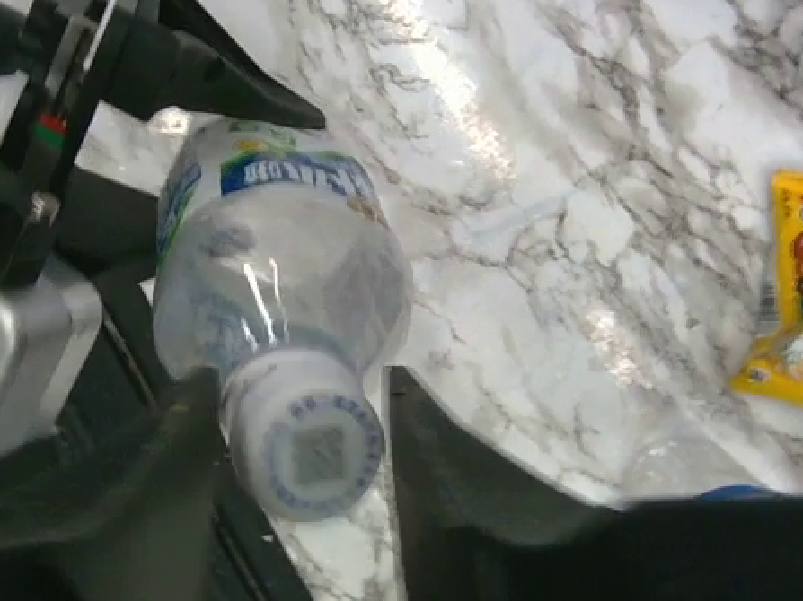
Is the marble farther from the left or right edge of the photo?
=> left
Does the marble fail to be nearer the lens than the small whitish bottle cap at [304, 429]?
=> yes
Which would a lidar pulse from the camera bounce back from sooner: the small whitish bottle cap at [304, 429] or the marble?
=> the small whitish bottle cap
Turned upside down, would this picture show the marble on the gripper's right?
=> no
